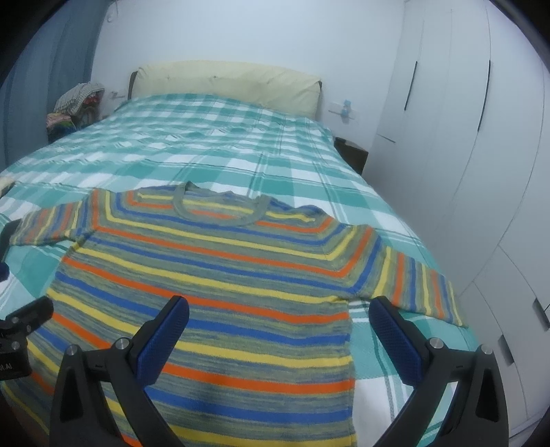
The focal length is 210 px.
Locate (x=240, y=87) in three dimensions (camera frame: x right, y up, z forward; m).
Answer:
(-0.287, 1.121, 1.295)

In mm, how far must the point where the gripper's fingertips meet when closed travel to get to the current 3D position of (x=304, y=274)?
137

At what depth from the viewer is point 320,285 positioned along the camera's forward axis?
0.253 meters

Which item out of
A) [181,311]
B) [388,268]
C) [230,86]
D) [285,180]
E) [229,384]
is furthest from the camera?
[230,86]

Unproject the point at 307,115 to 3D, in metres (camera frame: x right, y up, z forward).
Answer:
(0.226, 0.950, 1.455)

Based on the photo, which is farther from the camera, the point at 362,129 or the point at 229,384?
the point at 362,129

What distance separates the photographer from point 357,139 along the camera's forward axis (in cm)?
174.6

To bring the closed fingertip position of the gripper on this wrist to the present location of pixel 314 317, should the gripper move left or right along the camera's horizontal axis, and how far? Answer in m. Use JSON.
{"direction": "right", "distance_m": 0.037}

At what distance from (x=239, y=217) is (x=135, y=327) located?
226 mm

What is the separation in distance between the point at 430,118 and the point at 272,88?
3.796ft

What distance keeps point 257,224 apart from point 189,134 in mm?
777

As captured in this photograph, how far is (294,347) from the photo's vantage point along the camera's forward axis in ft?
0.594

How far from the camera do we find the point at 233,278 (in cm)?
23.8

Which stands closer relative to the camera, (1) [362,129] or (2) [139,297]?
(2) [139,297]

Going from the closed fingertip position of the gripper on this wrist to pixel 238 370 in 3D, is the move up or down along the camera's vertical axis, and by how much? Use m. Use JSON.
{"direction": "down", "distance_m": 0.077}

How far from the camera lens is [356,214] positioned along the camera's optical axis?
41.2cm

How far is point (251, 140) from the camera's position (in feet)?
2.831

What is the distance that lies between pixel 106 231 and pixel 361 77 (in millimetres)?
2063

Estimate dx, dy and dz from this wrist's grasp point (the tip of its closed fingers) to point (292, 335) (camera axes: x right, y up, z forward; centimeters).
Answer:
(1.3, -6.0, 6.2)

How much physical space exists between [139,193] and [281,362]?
15.08 inches

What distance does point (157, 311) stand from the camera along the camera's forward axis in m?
0.179

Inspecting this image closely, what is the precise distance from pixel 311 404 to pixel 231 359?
79 mm

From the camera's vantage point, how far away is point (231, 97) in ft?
4.319

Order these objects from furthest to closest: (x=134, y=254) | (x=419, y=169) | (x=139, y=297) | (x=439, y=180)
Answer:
(x=419, y=169) → (x=439, y=180) → (x=134, y=254) → (x=139, y=297)

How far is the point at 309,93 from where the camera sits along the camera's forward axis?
136.8cm

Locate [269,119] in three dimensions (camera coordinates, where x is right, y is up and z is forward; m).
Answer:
(-0.062, 0.784, 1.263)

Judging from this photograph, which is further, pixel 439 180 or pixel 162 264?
pixel 439 180
